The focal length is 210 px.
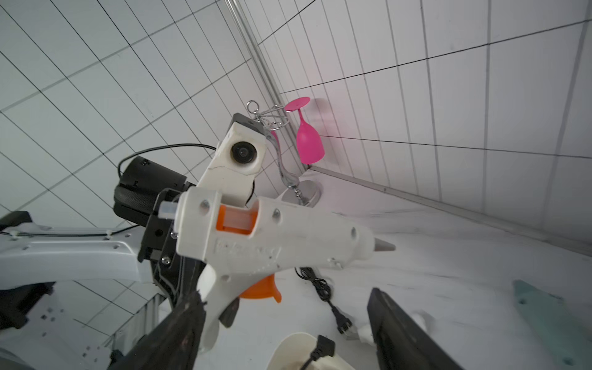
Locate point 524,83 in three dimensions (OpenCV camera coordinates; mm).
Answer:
(325, -131, 286)

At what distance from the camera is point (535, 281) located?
12.50 inches

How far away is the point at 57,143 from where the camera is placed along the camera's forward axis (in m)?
0.525

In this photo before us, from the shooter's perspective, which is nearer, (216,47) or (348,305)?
(348,305)

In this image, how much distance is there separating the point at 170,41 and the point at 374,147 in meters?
0.654

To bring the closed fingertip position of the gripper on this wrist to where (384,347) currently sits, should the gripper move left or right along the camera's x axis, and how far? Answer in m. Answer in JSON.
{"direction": "right", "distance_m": 0.039}

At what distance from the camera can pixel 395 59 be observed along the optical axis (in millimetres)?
394

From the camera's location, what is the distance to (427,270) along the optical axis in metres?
0.398

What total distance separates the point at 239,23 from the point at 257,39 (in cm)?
7.2

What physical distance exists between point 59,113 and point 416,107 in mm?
839

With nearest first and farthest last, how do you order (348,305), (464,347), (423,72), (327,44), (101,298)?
(464,347) → (423,72) → (348,305) → (327,44) → (101,298)

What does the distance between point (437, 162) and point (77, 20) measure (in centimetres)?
90.3

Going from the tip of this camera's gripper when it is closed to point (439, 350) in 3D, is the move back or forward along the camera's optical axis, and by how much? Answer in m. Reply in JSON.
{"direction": "back", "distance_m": 0.032}

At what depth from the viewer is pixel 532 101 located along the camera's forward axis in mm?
291

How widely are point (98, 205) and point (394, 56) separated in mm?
818

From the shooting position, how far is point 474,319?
31.7cm

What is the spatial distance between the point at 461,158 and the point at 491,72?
15.9cm

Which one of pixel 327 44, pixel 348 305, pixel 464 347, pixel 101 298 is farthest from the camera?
pixel 101 298

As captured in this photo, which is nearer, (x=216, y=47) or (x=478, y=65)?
(x=478, y=65)

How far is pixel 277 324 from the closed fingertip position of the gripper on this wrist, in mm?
429

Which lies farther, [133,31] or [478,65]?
[133,31]

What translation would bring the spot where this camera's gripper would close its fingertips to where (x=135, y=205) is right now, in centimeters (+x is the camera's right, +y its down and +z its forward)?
(-17.1, -3.0, 13.3)

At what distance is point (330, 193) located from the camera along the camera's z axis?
2.319ft

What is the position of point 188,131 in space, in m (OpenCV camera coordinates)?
(-0.331, -0.162, 0.673)

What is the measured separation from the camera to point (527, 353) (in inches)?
10.65

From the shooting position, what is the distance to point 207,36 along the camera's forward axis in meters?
0.651

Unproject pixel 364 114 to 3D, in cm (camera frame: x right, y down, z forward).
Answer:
(19.1, -16.7, 53.1)
